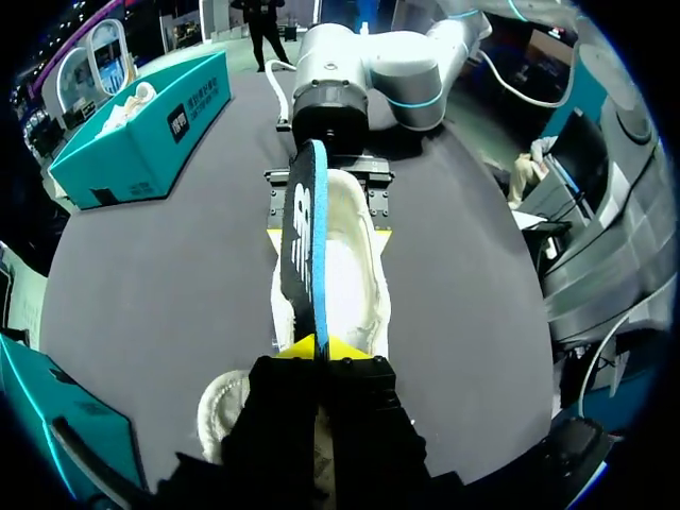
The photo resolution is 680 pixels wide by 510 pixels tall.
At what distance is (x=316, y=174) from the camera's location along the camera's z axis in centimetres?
11.5

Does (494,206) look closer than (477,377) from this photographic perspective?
No

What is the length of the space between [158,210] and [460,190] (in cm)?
50.0

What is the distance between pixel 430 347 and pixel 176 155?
1.487 ft

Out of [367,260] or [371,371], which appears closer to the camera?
[371,371]

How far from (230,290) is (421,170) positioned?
349 mm

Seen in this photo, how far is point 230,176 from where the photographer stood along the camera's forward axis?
30.1 cm

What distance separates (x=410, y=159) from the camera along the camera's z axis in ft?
1.193

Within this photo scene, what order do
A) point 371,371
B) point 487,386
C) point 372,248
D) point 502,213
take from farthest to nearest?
point 502,213
point 487,386
point 372,248
point 371,371

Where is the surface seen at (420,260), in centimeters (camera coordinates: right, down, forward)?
(10.9, 0.8, 26.6)

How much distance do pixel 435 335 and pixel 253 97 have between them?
2.045 feet

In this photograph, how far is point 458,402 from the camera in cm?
18.5

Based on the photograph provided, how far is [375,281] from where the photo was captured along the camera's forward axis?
15.2cm

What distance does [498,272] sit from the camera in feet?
0.891

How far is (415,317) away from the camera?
0.232 metres

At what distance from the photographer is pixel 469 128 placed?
2143mm

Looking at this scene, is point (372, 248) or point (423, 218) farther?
point (423, 218)

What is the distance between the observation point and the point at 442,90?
0.827 ft

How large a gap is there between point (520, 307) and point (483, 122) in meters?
3.640

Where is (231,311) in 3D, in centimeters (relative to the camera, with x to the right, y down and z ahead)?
(-10.7, 6.0, 21.5)

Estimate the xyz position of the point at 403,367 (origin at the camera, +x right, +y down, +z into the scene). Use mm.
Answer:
(73, 117, 205)

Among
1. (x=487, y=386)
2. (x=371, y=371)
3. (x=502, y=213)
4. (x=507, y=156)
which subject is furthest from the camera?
(x=507, y=156)

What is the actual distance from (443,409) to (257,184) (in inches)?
14.69
